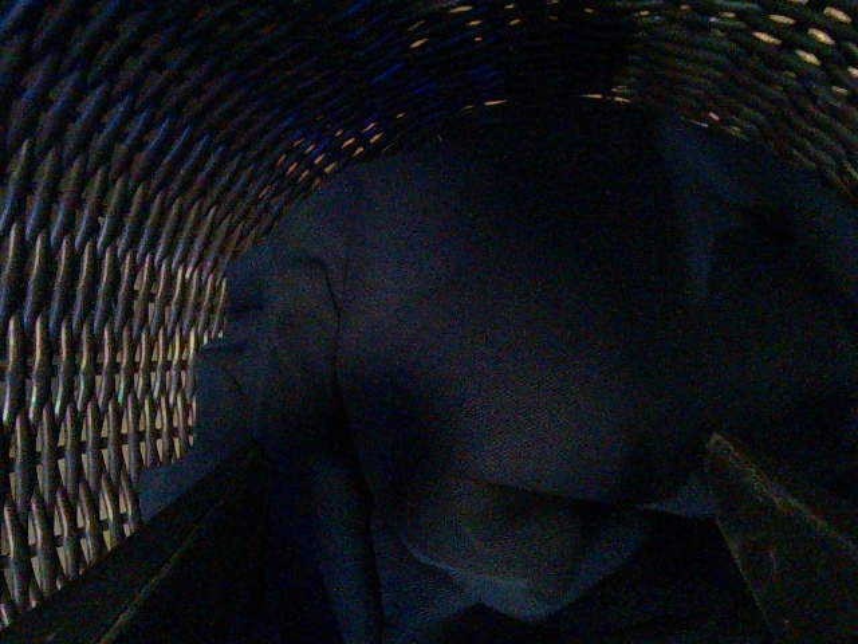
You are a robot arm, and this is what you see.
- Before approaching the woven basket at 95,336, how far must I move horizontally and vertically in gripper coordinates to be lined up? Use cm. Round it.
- 13 cm to the left / 3 cm down
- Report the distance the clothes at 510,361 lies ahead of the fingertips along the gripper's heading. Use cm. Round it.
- 3 cm
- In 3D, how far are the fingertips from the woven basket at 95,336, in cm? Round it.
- 17 cm
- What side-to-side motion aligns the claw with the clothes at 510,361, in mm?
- 11 mm to the right
